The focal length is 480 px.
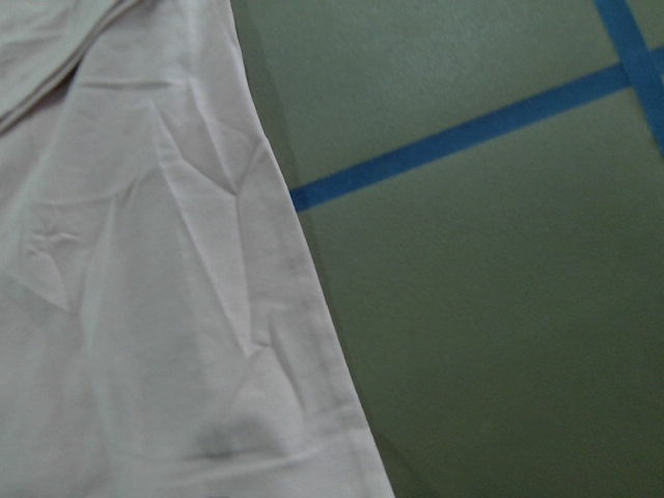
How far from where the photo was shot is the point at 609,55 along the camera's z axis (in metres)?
0.176

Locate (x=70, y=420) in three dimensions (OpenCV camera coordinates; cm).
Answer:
(-11.5, 7.6, 20.9)

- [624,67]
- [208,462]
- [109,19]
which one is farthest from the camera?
[109,19]

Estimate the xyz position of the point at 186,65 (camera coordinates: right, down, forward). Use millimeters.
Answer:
(-63, -77, 204)

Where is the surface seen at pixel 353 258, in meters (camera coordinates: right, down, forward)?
(0.008, 0.004, 0.189)

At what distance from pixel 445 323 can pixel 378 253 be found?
0.120ft

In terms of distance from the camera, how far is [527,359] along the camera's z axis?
0.173 m

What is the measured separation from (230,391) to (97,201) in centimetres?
10.3

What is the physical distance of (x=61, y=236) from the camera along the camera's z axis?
216 mm

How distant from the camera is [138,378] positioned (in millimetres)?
205

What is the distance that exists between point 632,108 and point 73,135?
231 mm

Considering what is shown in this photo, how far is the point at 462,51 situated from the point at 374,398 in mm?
139

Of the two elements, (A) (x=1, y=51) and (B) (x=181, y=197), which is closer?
(B) (x=181, y=197)

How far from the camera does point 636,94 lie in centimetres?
17.3

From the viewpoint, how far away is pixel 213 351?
198 millimetres

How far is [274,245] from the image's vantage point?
19.4 cm

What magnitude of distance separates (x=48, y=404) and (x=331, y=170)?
0.531 ft

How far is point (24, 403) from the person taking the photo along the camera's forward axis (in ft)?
0.705

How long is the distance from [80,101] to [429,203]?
164mm

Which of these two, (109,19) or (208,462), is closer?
(208,462)

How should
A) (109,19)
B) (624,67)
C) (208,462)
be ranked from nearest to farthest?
(624,67) < (208,462) < (109,19)

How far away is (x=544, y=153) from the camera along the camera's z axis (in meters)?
0.178
